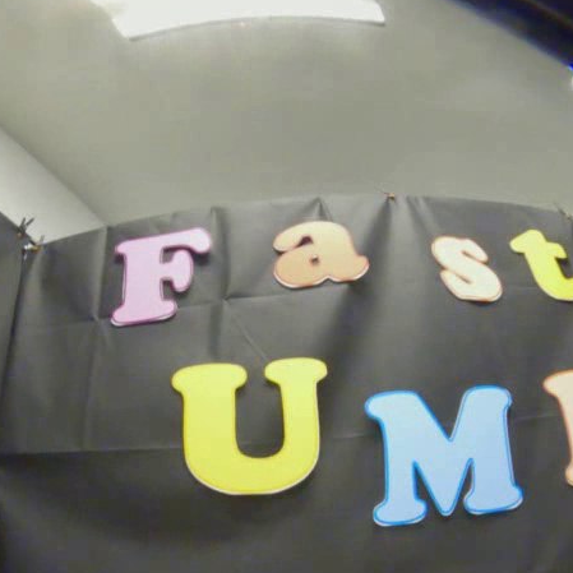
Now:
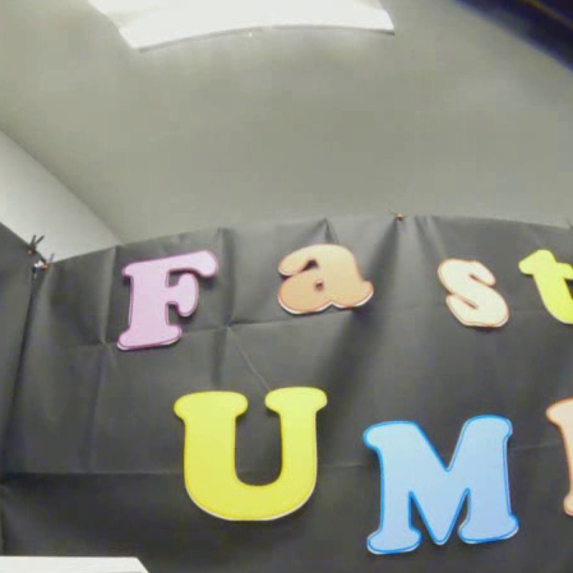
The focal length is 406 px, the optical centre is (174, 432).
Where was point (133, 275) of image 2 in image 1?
[126, 252]
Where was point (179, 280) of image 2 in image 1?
[173, 256]
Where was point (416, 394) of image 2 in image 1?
[415, 366]
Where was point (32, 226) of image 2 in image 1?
[21, 210]
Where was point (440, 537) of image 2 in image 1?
[446, 508]
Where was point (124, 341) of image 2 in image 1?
[118, 317]
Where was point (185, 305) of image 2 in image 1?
[180, 281]
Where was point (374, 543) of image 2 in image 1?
[380, 514]
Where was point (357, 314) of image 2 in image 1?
[354, 288]
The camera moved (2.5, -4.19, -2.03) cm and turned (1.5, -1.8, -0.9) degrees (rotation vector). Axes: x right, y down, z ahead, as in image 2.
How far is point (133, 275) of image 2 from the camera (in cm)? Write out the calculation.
Match in image 1: (126, 252)
Lens distortion: too large to triangulate
Estimated depth ~ 115.4 cm
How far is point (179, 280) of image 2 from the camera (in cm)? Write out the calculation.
Match in image 1: (173, 256)
Lens distortion: too large to triangulate
Estimated depth ~ 108.8 cm
